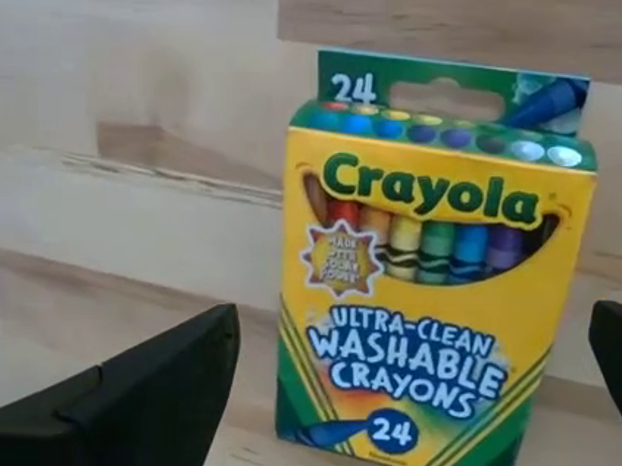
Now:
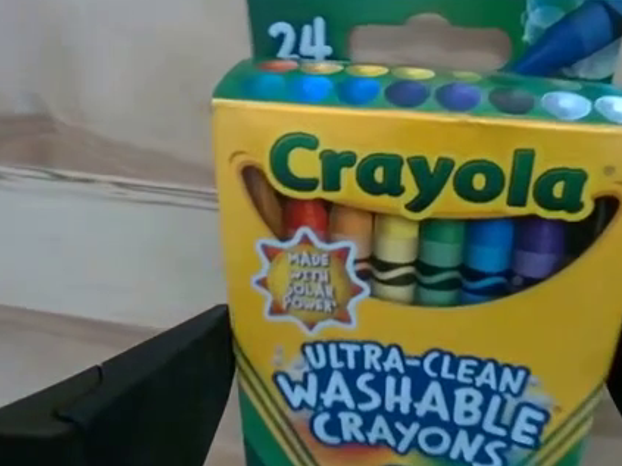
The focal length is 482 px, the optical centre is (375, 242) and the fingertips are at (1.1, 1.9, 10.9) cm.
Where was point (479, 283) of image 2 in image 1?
[462, 269]
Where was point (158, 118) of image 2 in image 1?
[243, 136]
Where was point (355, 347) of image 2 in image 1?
[369, 311]
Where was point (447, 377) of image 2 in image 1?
[435, 339]
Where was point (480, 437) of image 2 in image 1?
[456, 389]
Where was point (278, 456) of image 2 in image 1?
[302, 395]
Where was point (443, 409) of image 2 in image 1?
[430, 365]
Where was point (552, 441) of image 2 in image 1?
[508, 395]
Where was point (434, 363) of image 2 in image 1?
[426, 328]
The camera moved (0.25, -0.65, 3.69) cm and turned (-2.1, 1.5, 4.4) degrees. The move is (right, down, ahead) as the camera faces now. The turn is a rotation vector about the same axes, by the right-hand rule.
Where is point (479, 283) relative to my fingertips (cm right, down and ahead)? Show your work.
In image 1: (462, 269)
Lens distortion: small
Corrected for the turn = (462, 269) rotated by (2.1, -1.5, -4.4) degrees = (450, 245)
Shift in y = 245 - 283 = -38 px
Pixels from centre = 245 - 242 = 3 px
Depth = (focal length * move down - pixels from centre * move ahead) / shift = (482 * (-0.65) - 3 * 3.69) / (-38) = (-313.3 - 11.07) / (-38) = -324.37 / (-38) = 8.5 cm
Right of the camera = (x - centre x) * depth / focal length = (479 - 375) * 8.5 / 482 = 1.8 cm
Down from the camera = (y - centre y) * depth / focal length = (283 - 242) * 8.5 / 482 = 0.7 cm
Offset = (right, down, depth) - fingertips = (1.8, 0.7, 8.5) - (1.1, 1.9, 10.9) = (0.7, -1.2, -2.4) cm
If I closed now, would that point be between the fingertips? no
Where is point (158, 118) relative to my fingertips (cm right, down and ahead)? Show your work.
In image 1: (243, 136)
Lens distortion: small
Corrected for the turn = (243, 136) rotated by (2.1, -1.5, -4.4) degrees = (220, 128)
Shift in x = 220 - 158 = 62 px
Pixels from centre = 220 - 375 = -155 px
Depth = (focal length * move right - pixels from centre * move ahead) / shift = (482 * 0.25 - (-155) * 3.69) / 62 = (120.5 - (-571.95)) / 62 = 692.45 / 62 = 11.2 cm
Right of the camera = (x - centre x) * depth / focal length = (158 - 375) * 11.2 / 482 = -5.0 cm
Down from the camera = (y - centre y) * depth / focal length = (118 - 242) * 11.2 / 482 = -2.9 cm
Offset = (right, down, depth) - fingertips = (-5.0, -2.9, 11.2) - (1.1, 1.9, 10.9) = (-6.1, -4.8, 0.3) cm
If I closed now, would that point be between the fingertips? no
